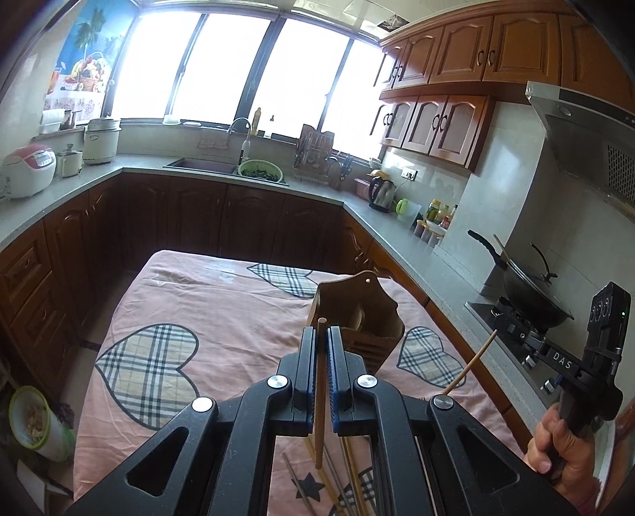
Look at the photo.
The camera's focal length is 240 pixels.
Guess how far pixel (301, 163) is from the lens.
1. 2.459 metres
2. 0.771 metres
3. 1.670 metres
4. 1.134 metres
3
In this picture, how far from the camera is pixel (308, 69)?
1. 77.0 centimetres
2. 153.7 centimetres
2
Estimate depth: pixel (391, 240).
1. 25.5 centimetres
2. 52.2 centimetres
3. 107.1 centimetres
3
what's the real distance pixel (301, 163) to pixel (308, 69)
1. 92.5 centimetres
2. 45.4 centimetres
1
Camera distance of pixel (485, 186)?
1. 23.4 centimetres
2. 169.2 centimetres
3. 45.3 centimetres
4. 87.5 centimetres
4
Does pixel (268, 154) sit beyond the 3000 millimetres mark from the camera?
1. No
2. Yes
1
